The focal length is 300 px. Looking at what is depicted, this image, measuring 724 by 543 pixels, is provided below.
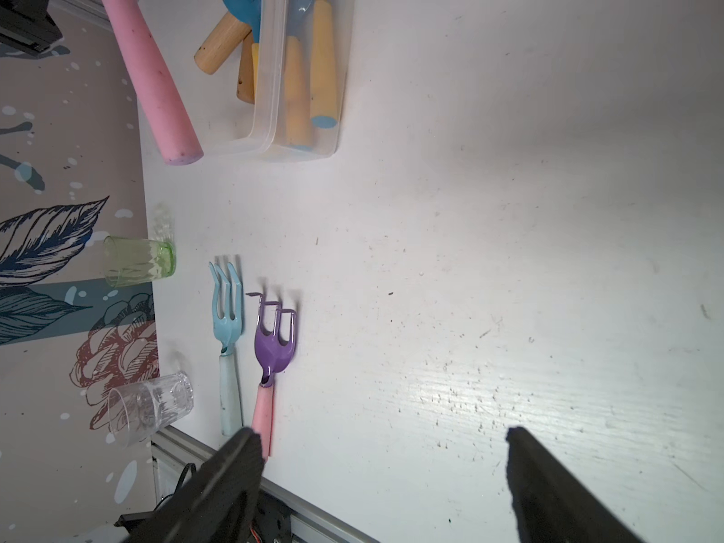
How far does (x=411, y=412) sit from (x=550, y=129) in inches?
9.29

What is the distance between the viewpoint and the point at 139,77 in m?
0.20

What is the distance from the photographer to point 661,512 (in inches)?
6.93

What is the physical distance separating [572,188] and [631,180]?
0.03 m

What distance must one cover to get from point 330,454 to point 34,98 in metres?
0.69

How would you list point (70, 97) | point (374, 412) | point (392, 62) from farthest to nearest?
point (70, 97), point (374, 412), point (392, 62)

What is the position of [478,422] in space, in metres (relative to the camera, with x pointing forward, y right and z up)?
(0.238, 0.093, -0.112)

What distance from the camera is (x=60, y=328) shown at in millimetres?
536

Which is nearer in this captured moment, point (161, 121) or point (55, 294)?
point (161, 121)

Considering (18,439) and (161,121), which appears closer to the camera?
(161,121)

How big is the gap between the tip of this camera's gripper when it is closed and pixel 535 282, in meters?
0.17

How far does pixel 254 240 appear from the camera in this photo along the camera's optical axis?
1.284ft

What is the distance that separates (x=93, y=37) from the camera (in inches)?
22.33

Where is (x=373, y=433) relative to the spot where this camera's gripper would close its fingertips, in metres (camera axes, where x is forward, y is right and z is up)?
(0.205, 0.007, -0.098)

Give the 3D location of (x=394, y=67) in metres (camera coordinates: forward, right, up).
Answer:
(0.263, 0.029, 0.166)

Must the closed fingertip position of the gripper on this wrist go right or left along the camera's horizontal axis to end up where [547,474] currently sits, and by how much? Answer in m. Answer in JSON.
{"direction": "right", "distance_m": 0.039}

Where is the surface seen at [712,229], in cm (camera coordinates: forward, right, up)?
(15.6, 19.2, 2.1)

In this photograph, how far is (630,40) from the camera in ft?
0.56

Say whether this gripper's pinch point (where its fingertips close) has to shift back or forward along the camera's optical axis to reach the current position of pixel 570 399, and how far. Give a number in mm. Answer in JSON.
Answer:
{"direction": "forward", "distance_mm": 105}

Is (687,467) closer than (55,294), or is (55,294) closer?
(687,467)

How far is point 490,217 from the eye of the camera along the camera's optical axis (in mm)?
223

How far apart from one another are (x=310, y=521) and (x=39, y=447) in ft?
1.58

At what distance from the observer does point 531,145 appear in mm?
205

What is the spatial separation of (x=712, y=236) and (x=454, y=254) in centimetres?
14.4

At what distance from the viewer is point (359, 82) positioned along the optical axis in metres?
0.28

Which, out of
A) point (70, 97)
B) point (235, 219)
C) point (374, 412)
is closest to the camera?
point (374, 412)

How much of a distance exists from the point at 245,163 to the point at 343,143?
16.1 centimetres
